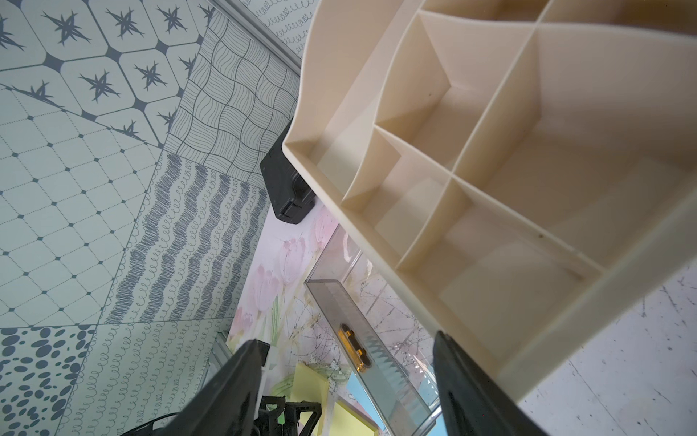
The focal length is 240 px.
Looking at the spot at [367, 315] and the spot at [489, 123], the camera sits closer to the spot at [489, 123].
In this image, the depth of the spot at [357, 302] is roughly 0.423 m.
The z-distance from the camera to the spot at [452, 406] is 0.082 m.
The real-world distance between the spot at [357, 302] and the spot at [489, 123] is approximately 0.374 m.
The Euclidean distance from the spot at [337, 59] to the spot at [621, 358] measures 0.357 m.
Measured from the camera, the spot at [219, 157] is 0.593 m away.
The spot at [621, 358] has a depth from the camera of 0.229 m.
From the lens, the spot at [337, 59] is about 0.179 m away.
